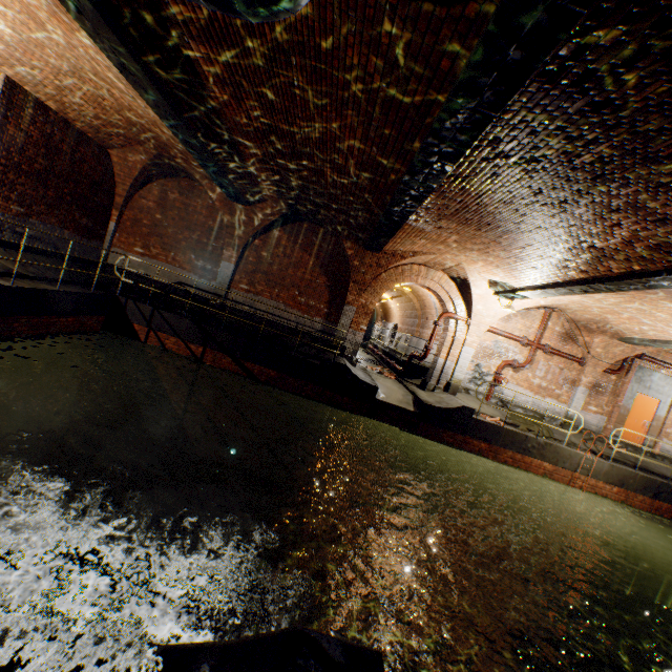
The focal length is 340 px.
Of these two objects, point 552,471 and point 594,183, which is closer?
point 594,183

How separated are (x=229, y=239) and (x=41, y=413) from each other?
791 centimetres

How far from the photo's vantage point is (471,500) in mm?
11656

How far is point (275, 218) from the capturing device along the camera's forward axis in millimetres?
12688

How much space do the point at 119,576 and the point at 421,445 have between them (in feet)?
29.1

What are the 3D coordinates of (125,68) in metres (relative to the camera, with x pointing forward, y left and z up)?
(5.36, 3.36, 4.26)

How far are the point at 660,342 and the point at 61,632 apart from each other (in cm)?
1506

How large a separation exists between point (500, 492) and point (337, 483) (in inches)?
223

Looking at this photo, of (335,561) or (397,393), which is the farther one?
(397,393)

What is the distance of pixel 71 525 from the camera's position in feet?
26.6

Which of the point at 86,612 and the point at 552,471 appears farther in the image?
the point at 552,471

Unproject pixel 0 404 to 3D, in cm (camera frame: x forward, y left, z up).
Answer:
(800, 799, -164)

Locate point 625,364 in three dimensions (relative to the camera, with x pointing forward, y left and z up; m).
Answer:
(13.58, -11.69, -1.17)

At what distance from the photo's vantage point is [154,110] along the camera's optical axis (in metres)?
6.55

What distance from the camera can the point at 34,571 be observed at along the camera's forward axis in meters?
6.79

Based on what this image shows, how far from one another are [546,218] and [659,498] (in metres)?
12.0

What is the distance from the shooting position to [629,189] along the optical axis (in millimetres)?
4805

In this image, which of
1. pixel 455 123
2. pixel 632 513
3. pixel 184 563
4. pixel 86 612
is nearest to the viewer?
pixel 455 123

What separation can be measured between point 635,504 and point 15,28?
21.0 metres

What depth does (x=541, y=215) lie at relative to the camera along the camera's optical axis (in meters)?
6.41

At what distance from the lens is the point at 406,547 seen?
1099cm

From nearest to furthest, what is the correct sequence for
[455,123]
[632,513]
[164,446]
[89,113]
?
1. [455,123]
2. [89,113]
3. [164,446]
4. [632,513]

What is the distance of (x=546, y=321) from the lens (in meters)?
13.6
